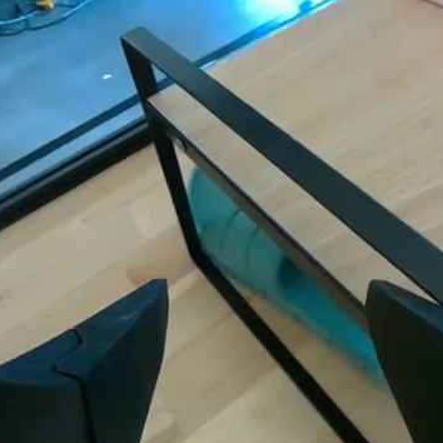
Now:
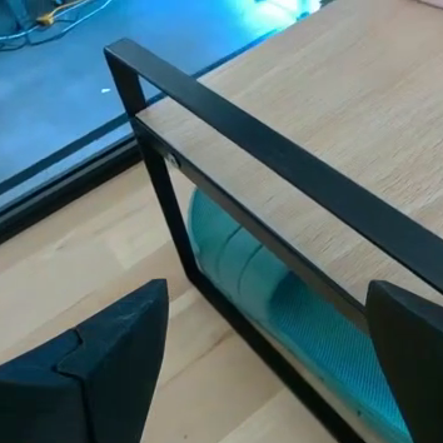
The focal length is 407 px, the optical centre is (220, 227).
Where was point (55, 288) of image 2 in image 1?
[77, 259]
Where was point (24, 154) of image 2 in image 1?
[26, 139]
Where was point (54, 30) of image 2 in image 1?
[54, 15]
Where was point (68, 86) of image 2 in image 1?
[69, 72]
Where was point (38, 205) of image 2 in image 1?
[58, 182]
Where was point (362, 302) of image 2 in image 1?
on the gripper
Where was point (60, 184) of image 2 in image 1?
[79, 162]
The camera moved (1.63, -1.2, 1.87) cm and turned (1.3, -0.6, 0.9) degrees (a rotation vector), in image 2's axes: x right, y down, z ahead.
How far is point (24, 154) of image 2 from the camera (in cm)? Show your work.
In image 1: (26, 139)
Lens distortion: small
Corrected for the turn = (26, 139) rotated by (-1.3, 0.6, -0.9) degrees = (31, 152)
Disparity in x = 31 - 24 = 7 px, too small to triangulate
Depth by eye ≈ 151.4 cm
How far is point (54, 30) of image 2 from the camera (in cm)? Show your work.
In image 1: (54, 15)
Lens distortion: small
Corrected for the turn = (54, 15) rotated by (-1.3, 0.6, -0.9) degrees = (58, 30)
Disparity in x = 58 - 54 = 4 px, too small to triangulate
Depth by eye ≈ 207.0 cm
